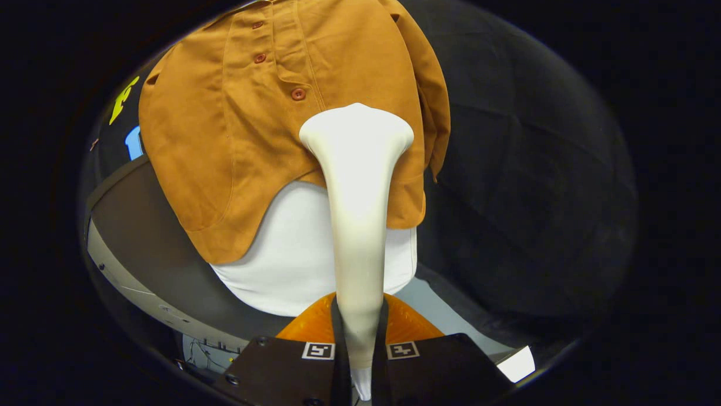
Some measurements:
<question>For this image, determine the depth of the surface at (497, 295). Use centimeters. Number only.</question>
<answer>50</answer>
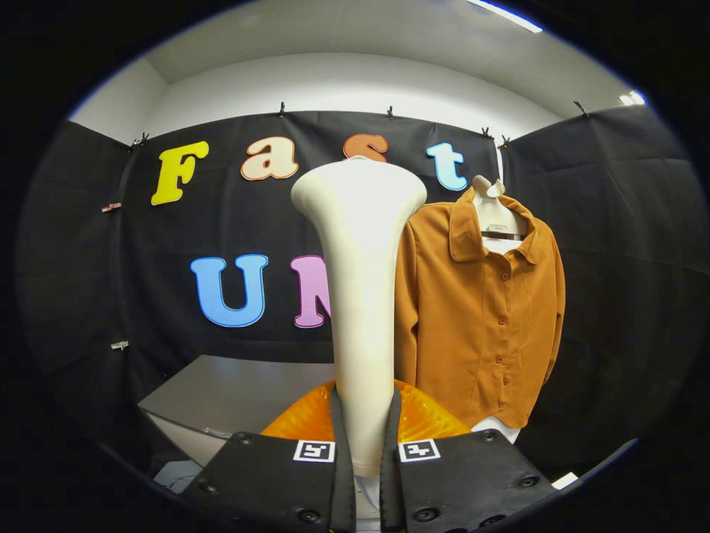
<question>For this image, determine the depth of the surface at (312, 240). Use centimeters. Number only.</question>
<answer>93</answer>
